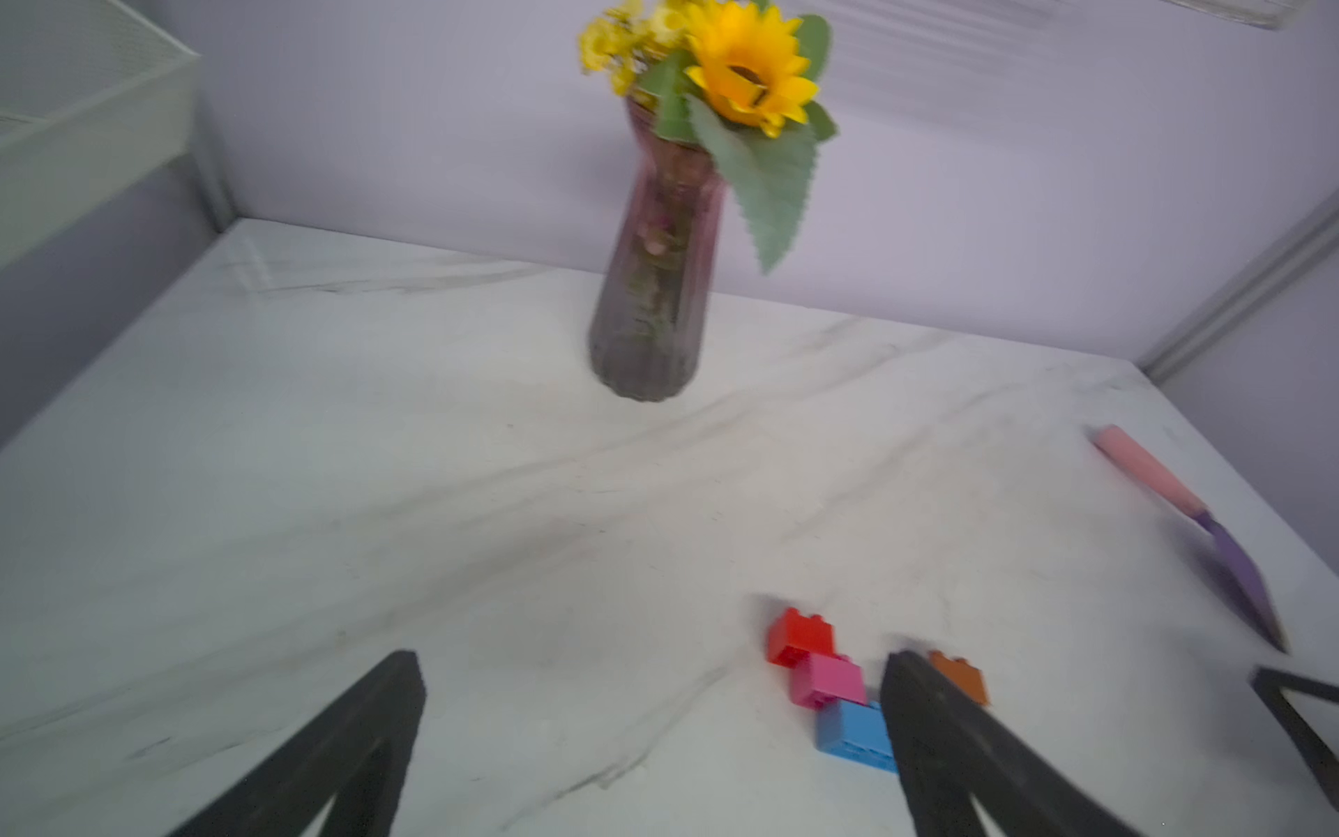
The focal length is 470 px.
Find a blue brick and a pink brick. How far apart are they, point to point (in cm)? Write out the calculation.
Blue brick: pixel (848, 730), depth: about 26.4 cm
Pink brick: pixel (825, 678), depth: about 27.9 cm
Gap in the image plane: about 2.1 cm
Depth gap = 27.9 - 26.4 = 1.5 cm
Straight-line distance = sqrt(gap in the image plane^2 + depth gap^2) = sqrt(2.1^2 + 1.5^2) = 2.6 cm
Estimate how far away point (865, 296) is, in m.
0.591
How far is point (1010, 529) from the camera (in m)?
0.417
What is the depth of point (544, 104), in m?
0.448
